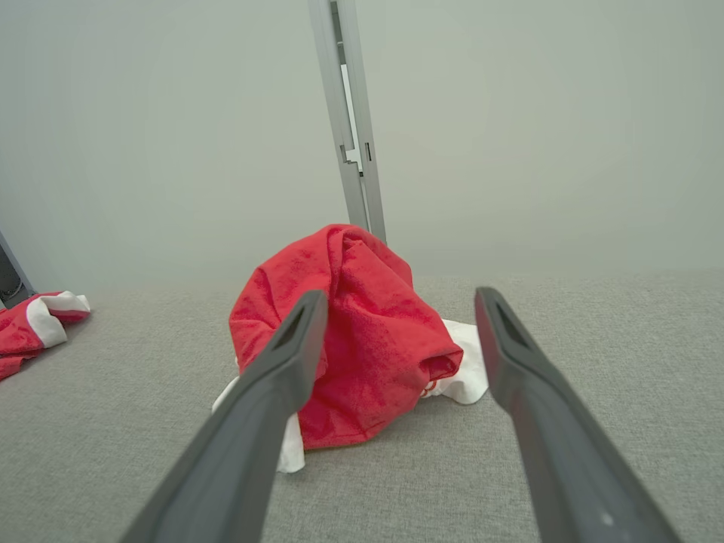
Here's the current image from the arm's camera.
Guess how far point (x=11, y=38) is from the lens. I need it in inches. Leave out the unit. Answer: 30.8
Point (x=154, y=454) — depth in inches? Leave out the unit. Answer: 10.7
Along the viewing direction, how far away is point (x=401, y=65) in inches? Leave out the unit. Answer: 25.4
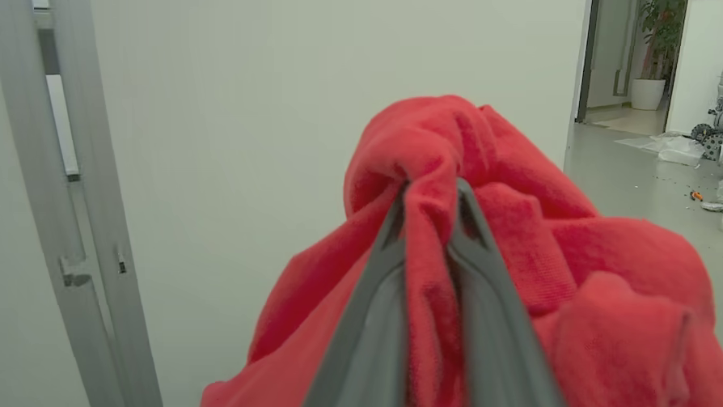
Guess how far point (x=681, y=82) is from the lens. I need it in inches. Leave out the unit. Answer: 113.7
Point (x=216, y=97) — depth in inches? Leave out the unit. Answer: 19.5
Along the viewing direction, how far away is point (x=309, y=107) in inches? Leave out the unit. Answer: 22.0
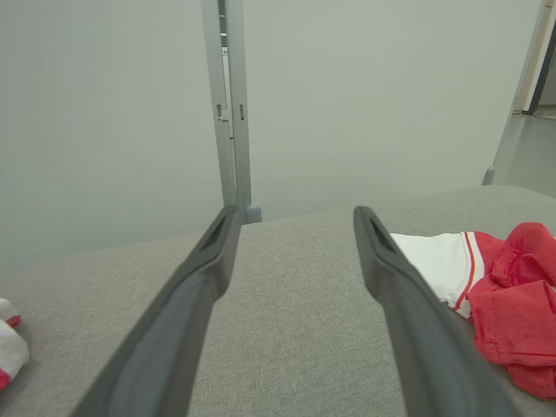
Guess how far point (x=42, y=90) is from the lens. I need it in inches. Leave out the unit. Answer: 20.0
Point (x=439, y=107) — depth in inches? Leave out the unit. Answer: 32.2
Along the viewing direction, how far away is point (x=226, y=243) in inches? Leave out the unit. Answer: 3.5
